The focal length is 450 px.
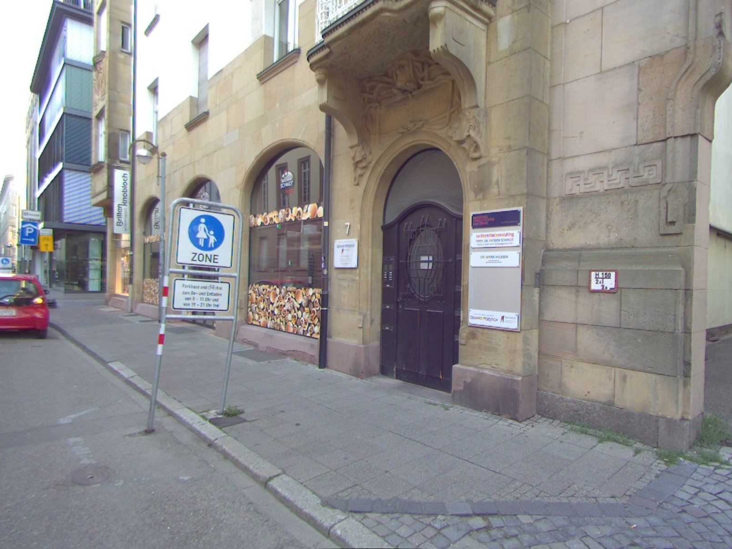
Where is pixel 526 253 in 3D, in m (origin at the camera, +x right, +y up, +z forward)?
(1.62, 0.20, 4.49)

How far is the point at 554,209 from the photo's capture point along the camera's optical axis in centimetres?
461

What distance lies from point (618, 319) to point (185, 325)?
1015cm

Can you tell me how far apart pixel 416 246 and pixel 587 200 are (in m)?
3.15

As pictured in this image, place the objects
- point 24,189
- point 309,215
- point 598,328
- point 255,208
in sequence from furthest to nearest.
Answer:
1. point 24,189
2. point 255,208
3. point 309,215
4. point 598,328

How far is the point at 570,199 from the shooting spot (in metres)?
4.47

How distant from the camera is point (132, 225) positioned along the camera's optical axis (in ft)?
52.4

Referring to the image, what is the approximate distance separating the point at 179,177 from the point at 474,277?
27.8ft

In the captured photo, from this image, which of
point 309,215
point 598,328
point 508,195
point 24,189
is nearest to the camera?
point 598,328

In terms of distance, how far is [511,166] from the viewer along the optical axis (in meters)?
4.53

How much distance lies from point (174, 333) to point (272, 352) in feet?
10.7

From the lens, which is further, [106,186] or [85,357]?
[106,186]

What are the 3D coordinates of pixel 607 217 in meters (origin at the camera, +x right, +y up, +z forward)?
(2.27, 0.51, 4.19)

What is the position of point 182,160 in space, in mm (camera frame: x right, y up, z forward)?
(-4821, 2883, 11992)

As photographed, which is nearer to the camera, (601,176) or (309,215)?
(601,176)

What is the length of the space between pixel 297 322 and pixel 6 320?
736 centimetres

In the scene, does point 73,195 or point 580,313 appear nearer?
point 580,313

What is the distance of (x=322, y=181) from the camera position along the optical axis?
22.4 feet

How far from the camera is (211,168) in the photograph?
10551 mm

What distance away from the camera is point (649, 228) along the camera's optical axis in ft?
12.8

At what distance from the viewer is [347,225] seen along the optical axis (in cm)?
654

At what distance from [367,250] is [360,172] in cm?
107

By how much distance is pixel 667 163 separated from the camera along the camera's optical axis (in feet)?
12.5
